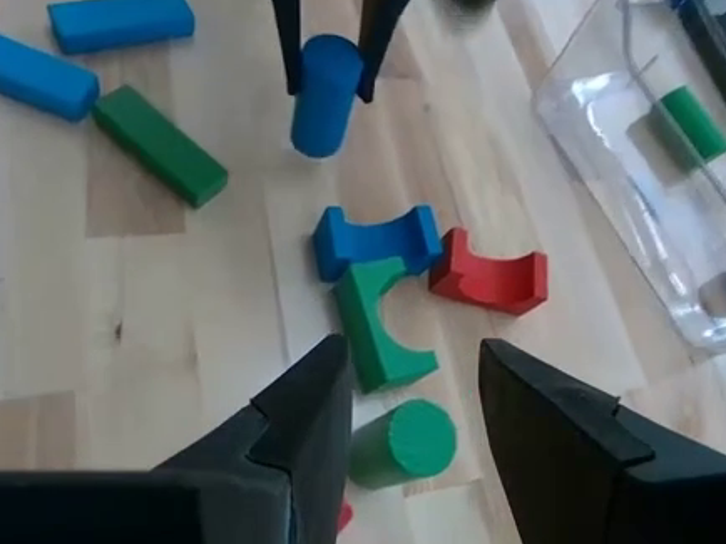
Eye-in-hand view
Not the length, the width: how wide is the blue cylinder near <325, 97>?
(a) 0.096 metres
(b) 0.015 metres
(c) 0.051 metres
(d) 0.027 metres

d

What's the spatial distance between the green cylinder near <402, 439> and the blue cylinder near <325, 97>?
(a) 0.730 metres
(b) 0.164 metres
(c) 0.346 metres

b

